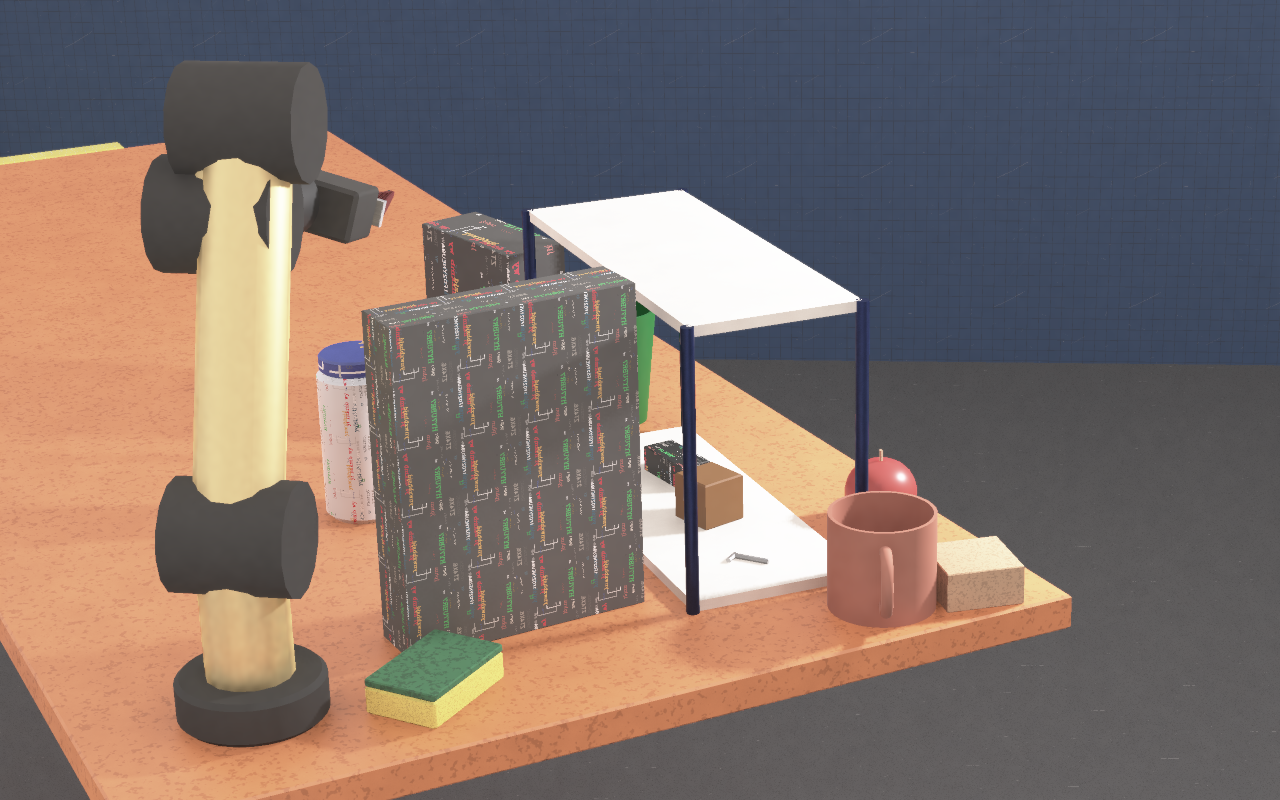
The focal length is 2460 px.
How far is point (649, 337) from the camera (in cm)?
238.2
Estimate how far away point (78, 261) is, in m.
2.99
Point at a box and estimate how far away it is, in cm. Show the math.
Pixel: (506, 456)
Opposite edges: (497, 285), (521, 632)
Size in the image = √((521 - 497)² + (632 - 285)²) = 348 px
Real size ≈ 28.2 cm
Depth = focal length · real size / size in the image = 2460 · 28.2 / 348 = 199.3 cm
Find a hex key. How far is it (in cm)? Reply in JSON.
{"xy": [747, 558], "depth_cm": 207.1}
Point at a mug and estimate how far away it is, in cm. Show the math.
Pixel: (882, 559)
Opposite edges: (827, 559), (936, 559)
Size in the image = 936 - 827 = 109 px
Real size ≈ 8.7 cm
Depth = focal length · real size / size in the image = 2460 · 8.7 / 109 = 196.3 cm
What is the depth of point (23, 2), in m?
5.29
